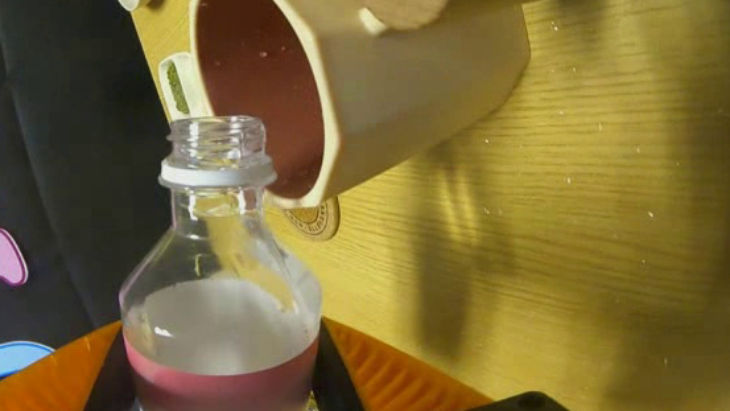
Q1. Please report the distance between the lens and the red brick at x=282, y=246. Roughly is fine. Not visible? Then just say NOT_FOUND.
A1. NOT_FOUND

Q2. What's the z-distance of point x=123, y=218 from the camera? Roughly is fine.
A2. Approximately 25 inches

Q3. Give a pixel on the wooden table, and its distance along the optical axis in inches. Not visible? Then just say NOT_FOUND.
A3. x=563, y=212, 8 inches

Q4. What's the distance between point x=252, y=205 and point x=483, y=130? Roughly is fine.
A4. Approximately 5 inches

